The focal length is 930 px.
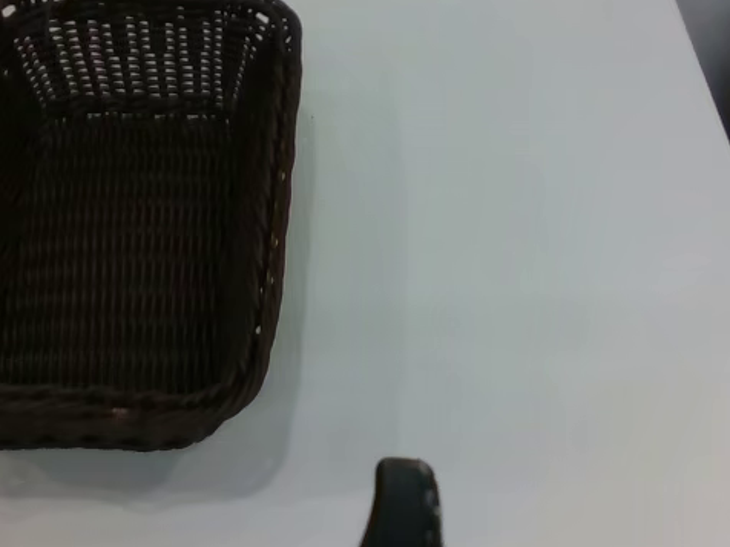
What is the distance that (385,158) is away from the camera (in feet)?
2.054

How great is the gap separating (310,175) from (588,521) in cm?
27.6

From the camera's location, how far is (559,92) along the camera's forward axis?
2.175 ft

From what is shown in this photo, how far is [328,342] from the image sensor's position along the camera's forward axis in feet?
1.792

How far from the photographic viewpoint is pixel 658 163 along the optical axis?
628mm

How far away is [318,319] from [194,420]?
14.0 centimetres

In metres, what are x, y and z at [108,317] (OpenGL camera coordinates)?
(-0.152, -0.026, -0.547)

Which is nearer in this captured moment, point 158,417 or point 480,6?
point 158,417

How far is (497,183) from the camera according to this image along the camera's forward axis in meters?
0.616

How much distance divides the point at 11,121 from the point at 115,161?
0.070 metres

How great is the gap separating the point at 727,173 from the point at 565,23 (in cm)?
16.8

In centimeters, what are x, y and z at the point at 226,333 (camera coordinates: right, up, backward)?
(-7.7, -3.3, -51.5)

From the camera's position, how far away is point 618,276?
57.7 cm

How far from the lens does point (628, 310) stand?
22.18 inches

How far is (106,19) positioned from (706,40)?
22.89 inches

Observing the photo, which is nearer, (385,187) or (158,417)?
(158,417)

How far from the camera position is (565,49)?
0.687 m

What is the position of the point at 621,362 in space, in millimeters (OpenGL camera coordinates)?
(146, -51, -543)

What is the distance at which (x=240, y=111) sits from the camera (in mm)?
636

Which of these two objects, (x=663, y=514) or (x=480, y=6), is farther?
(x=480, y=6)

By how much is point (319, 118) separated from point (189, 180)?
0.103m
